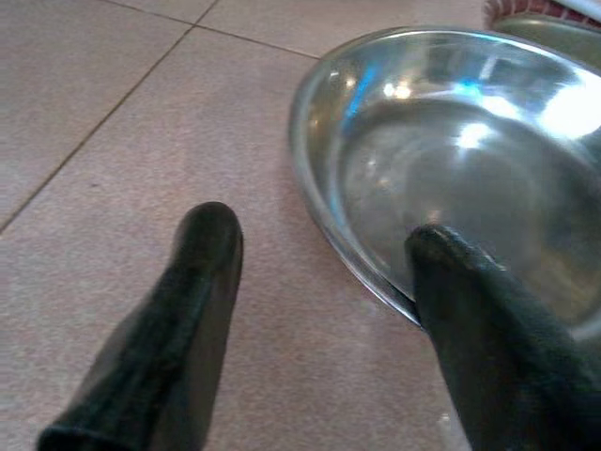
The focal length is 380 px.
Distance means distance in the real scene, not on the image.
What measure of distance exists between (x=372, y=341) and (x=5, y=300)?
4.80 inches

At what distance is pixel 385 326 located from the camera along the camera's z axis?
0.434 feet

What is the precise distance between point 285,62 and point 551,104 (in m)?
0.140

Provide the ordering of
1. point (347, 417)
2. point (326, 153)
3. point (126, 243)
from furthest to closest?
1. point (326, 153)
2. point (126, 243)
3. point (347, 417)

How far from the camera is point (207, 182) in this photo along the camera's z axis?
0.529 feet

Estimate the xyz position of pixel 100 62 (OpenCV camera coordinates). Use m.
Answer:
(-0.106, -0.086, 0.198)

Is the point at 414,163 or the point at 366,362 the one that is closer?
the point at 366,362

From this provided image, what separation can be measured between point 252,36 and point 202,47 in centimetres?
3.2

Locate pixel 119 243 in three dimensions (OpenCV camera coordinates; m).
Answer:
(-0.068, 0.007, 0.140)

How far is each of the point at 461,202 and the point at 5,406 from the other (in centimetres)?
17.7

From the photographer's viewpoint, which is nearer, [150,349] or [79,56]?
[150,349]

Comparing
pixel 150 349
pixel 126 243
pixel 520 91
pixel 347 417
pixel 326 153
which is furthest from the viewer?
pixel 520 91

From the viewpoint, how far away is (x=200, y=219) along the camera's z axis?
0.089 metres

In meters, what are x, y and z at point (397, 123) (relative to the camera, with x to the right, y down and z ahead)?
(0.045, -0.049, 0.181)

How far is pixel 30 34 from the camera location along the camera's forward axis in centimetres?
20.3

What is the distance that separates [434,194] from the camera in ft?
0.548

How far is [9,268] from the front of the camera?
129mm

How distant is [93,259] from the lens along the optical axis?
135mm

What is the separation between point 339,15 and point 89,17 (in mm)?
156

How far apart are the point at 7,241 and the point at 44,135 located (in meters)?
0.055

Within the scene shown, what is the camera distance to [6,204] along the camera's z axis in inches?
5.63

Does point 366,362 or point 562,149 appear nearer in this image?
point 366,362

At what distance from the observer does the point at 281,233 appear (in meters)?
0.150
